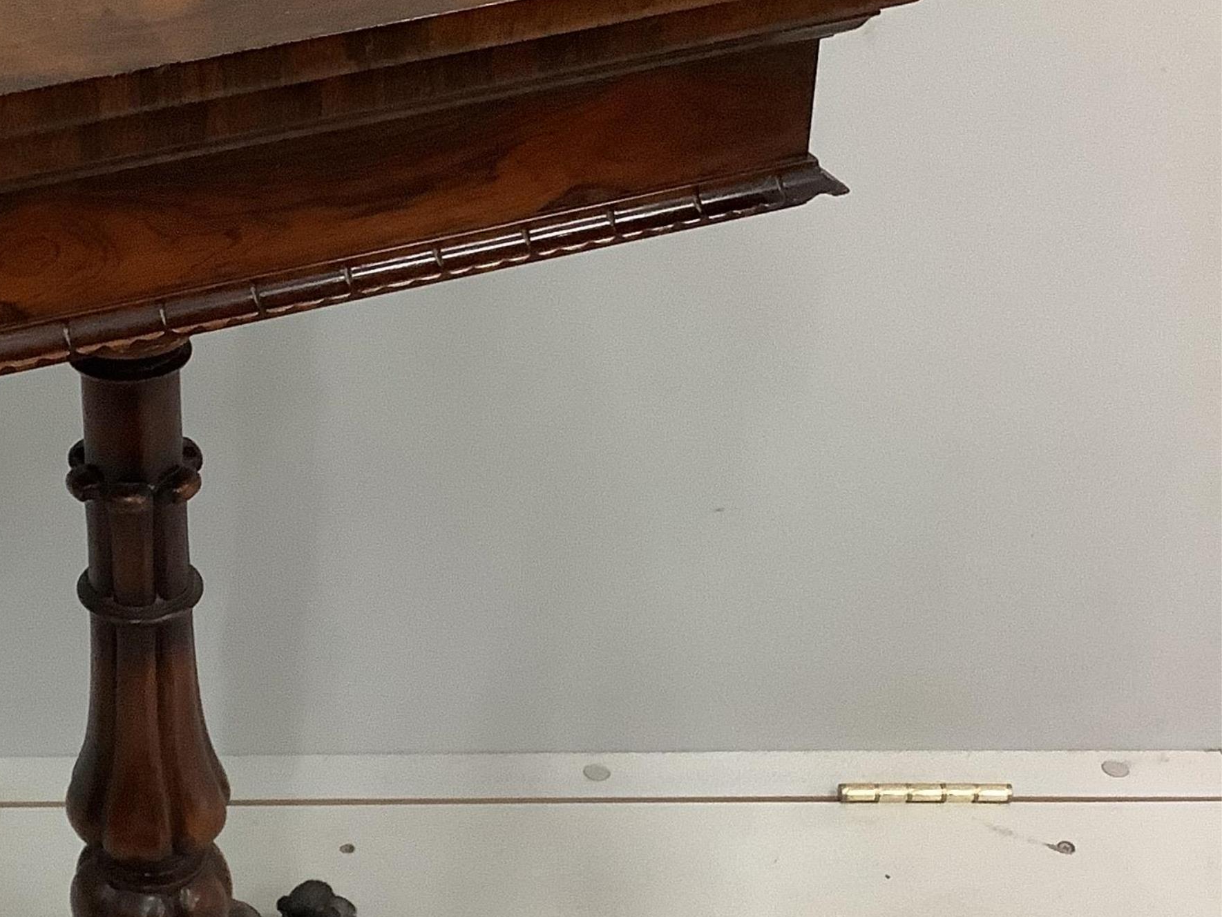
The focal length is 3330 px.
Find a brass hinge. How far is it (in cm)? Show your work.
Location: (925, 795)
Edges: (841, 792), (1013, 795)
Apparent span = √((1013 - 841)² + (795 - 792)²) = 172 px
Actual span ≈ 9.7 cm
Depth = focal length × actual span / apparent span = 3330 × 9.7 / 172 = 187.8 cm
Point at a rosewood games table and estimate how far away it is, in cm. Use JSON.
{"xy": [106, 209], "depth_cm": 117.1}
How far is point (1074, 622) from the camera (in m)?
1.87
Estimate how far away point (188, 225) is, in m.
1.18
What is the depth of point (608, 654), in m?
1.88
